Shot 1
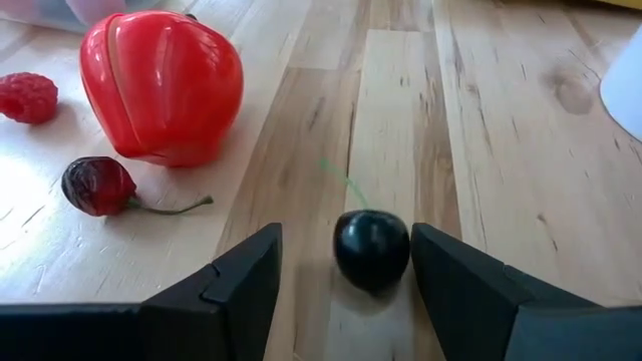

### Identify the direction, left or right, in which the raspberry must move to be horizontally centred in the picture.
Right

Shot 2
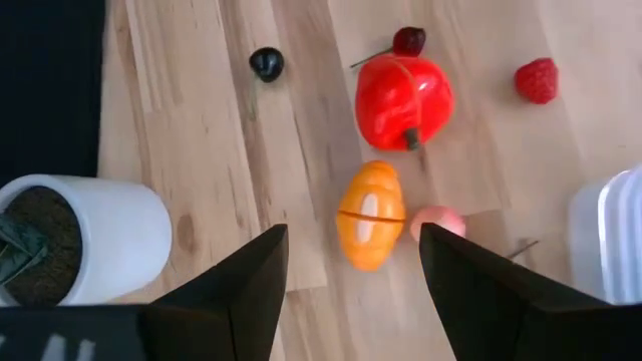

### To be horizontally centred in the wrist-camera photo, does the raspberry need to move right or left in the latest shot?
Left

